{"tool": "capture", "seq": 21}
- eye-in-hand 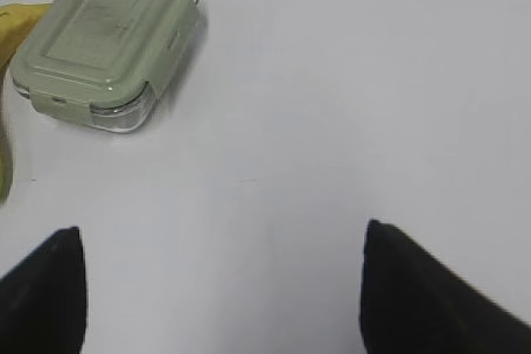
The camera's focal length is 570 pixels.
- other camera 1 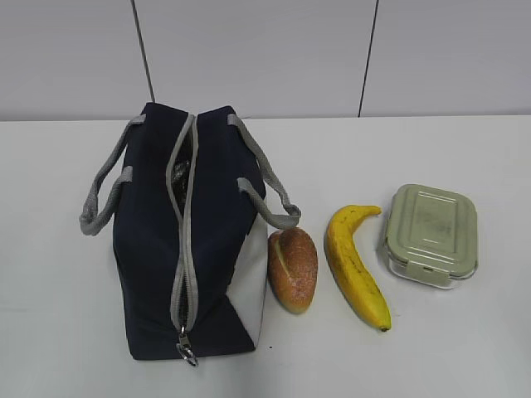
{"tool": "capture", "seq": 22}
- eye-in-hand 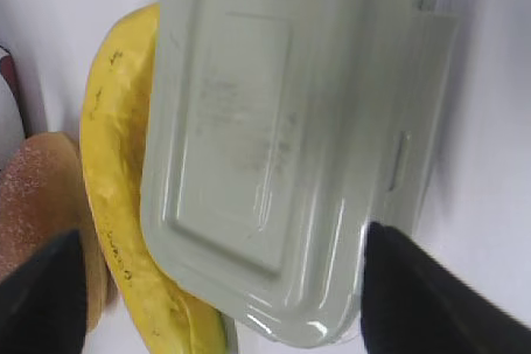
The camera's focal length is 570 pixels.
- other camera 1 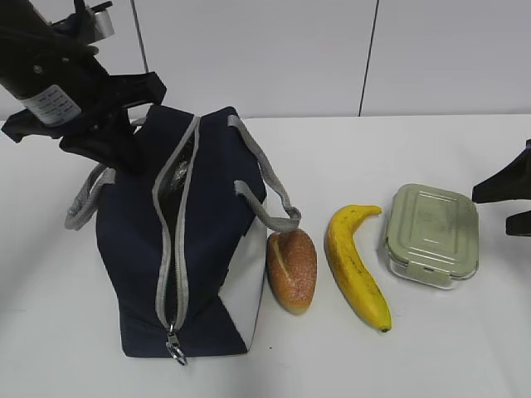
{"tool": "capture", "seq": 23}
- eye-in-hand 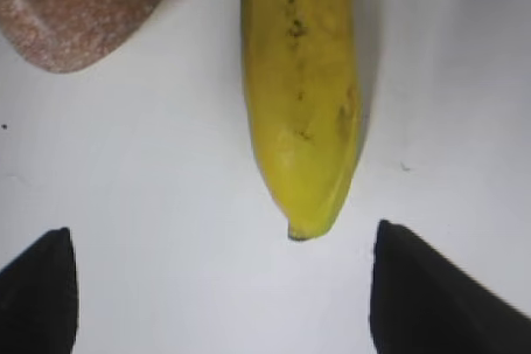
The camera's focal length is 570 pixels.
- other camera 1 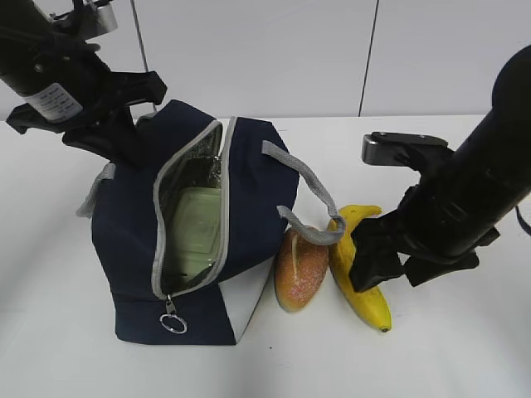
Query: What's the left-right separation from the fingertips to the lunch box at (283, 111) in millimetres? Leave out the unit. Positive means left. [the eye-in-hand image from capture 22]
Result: -20
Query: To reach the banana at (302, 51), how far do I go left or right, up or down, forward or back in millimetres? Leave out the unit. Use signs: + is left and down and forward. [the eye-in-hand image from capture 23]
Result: [-27, -25, 78]
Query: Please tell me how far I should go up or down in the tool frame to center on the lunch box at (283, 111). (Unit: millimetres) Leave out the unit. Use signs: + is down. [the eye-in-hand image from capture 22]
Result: -10
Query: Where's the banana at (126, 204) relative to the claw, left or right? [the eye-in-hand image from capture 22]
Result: left
